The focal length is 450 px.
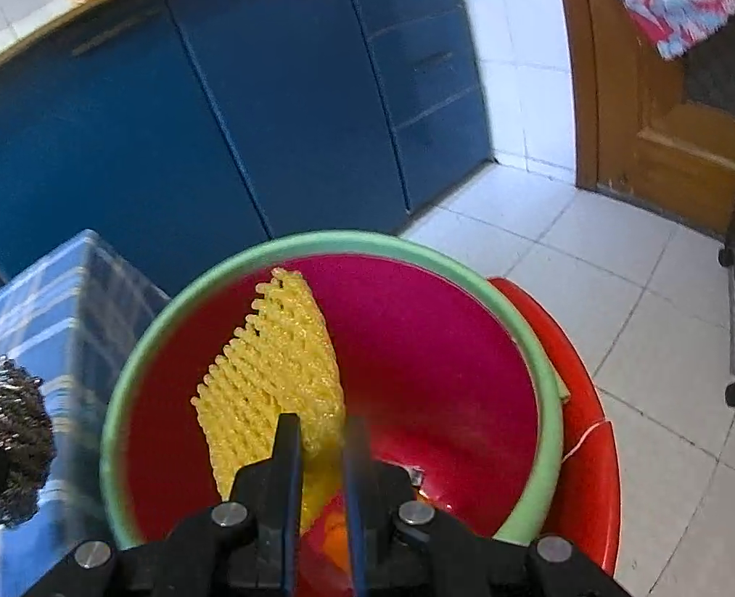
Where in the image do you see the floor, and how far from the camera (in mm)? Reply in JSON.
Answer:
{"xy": [651, 298], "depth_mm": 833}

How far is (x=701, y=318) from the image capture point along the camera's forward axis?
29.91 inches

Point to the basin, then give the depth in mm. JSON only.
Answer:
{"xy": [539, 356], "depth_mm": 213}

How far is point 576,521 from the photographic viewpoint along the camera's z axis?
18.0cm

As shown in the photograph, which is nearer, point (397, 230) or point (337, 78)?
point (337, 78)

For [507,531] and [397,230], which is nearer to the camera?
[507,531]

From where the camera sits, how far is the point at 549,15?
0.876 metres

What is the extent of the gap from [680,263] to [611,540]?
38.57 inches

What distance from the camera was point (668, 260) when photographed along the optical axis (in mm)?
893

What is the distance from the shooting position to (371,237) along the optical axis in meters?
0.291

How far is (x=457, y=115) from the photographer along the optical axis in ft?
3.750

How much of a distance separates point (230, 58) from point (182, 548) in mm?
803

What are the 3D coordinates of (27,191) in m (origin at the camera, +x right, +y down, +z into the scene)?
(-0.521, -0.175, 0.530)

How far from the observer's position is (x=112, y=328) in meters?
0.335

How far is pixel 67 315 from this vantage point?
289mm

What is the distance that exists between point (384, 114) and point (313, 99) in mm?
207

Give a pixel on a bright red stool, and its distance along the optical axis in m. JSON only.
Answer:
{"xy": [586, 472], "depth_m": 0.190}

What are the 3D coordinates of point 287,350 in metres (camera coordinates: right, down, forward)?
(-0.026, 0.017, 0.141)

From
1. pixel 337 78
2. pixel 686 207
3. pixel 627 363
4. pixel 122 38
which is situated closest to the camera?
pixel 122 38

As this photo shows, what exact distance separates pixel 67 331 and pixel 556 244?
3.370 feet
